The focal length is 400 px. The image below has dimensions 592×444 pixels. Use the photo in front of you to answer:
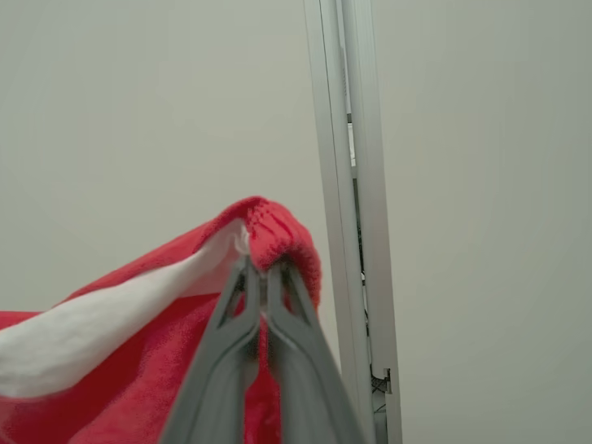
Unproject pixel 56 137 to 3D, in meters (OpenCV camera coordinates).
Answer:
(-0.383, -0.136, 0.611)

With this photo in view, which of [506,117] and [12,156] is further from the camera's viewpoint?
[12,156]

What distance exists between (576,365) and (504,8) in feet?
1.263

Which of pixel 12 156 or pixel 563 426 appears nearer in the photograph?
pixel 563 426

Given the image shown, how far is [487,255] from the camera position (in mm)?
469

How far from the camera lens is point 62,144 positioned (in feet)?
2.006

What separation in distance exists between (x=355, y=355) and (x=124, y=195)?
40.5 cm

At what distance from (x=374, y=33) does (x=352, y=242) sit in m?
0.244

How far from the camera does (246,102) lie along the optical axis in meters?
0.523

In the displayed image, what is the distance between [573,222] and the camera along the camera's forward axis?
44.0 centimetres

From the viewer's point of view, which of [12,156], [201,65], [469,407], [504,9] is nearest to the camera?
[504,9]

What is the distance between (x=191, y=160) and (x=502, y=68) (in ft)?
1.271

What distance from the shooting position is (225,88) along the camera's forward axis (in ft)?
1.729

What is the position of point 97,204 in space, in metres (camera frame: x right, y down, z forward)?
(-0.314, -0.029, 0.608)

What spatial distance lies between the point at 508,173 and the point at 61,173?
24.80 inches

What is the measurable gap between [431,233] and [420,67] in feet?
0.618

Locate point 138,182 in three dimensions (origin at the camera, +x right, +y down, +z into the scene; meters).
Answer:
(-0.238, -0.060, 0.585)

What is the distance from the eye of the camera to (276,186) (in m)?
0.528

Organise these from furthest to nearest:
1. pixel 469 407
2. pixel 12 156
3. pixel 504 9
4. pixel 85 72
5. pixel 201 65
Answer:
pixel 12 156 → pixel 85 72 → pixel 201 65 → pixel 469 407 → pixel 504 9

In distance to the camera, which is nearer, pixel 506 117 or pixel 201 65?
pixel 506 117

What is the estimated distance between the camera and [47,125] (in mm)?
613

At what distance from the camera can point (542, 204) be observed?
1.467 ft

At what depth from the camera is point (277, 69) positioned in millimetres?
505
